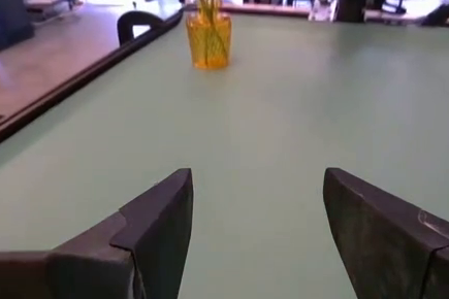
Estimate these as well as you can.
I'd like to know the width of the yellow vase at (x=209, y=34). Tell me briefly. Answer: About 2.6 inches across.
